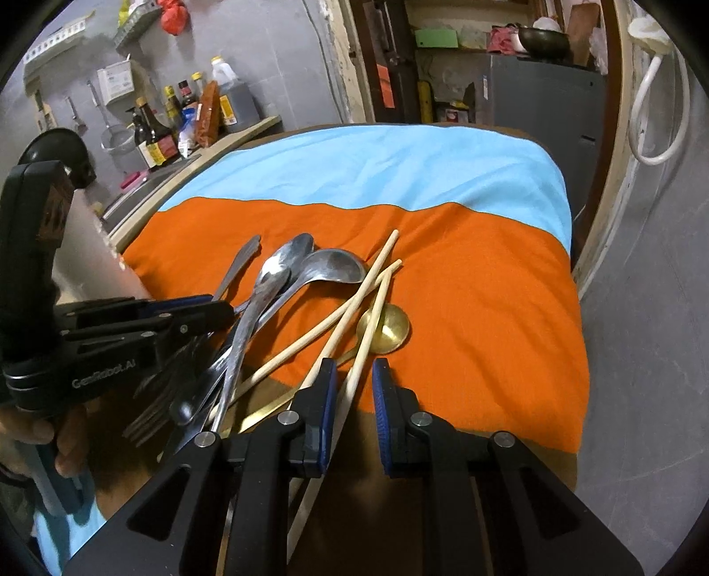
The surface at (x=287, y=334): more than 80 mm from the lens or not? Answer: Yes
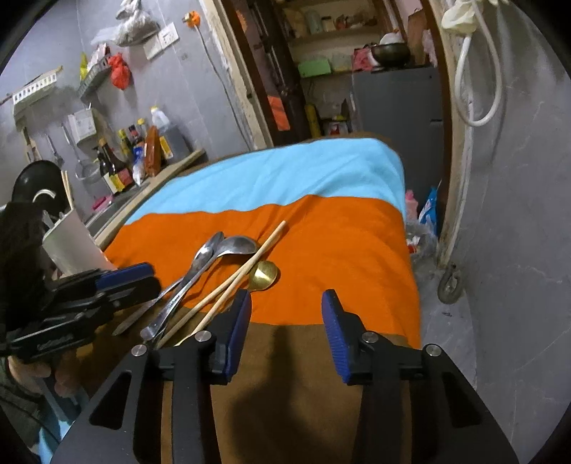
The surface at (x=217, y=182): more than 500 mm from the lens or not? Answer: No
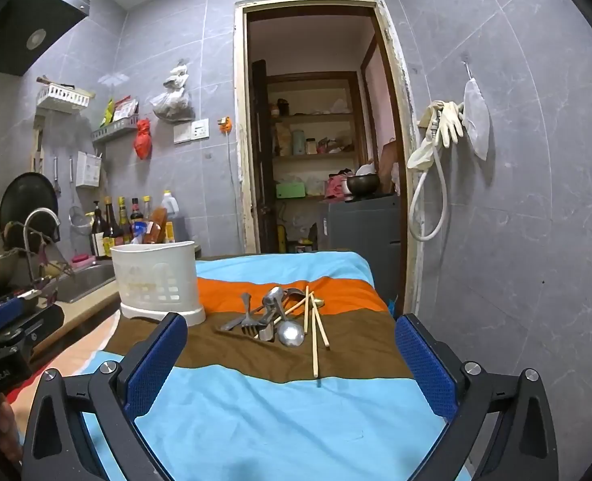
The surface at (x=175, y=208): more than 2000 mm from the lens or not? Answer: No
